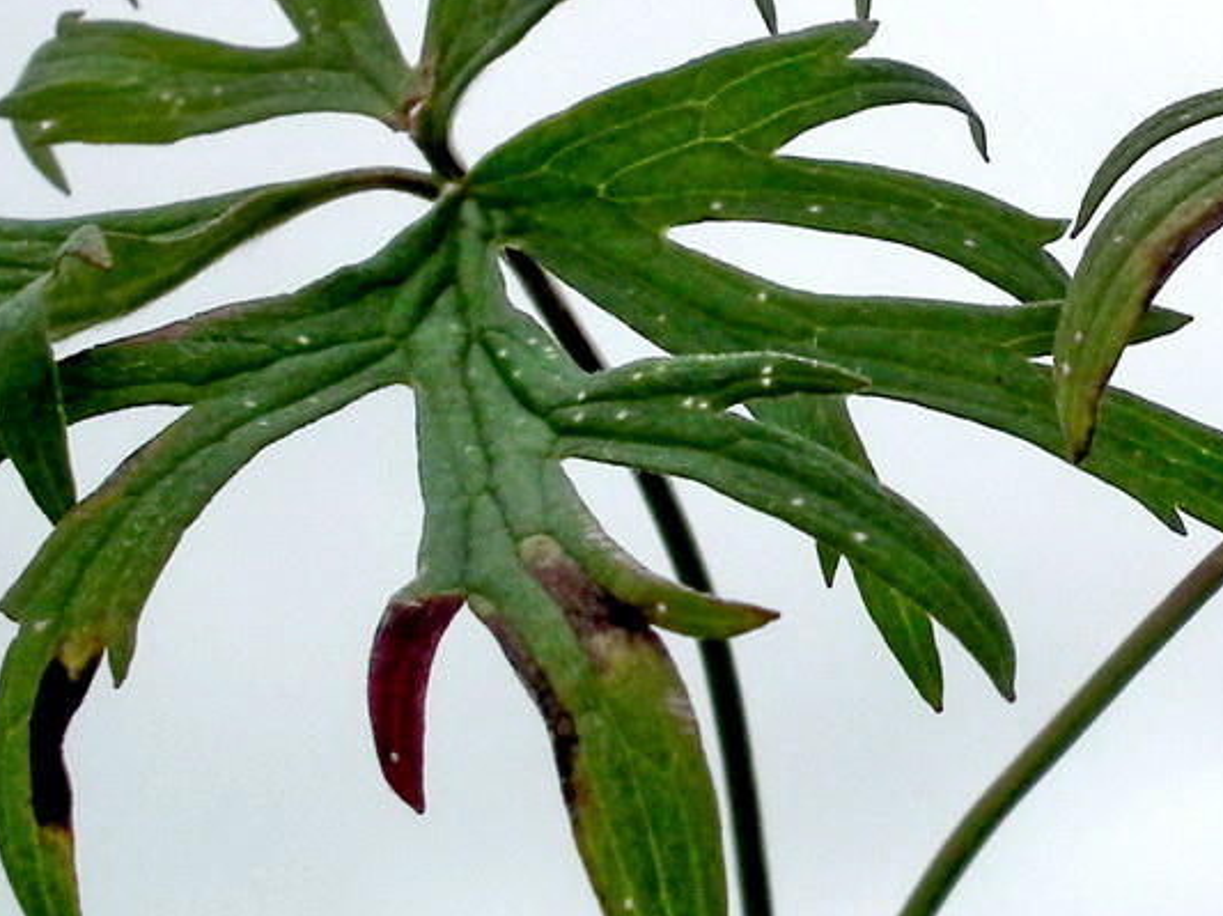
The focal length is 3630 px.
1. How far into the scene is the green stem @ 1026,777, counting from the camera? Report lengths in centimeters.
20.8 cm
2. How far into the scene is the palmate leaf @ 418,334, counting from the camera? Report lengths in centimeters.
19.7 cm
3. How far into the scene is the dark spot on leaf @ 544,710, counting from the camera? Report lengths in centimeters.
17.1 cm
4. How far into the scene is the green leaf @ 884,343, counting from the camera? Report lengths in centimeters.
19.2 cm
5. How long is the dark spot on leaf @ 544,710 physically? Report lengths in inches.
0.4 in
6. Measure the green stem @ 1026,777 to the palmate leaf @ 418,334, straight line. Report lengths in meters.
0.043 m
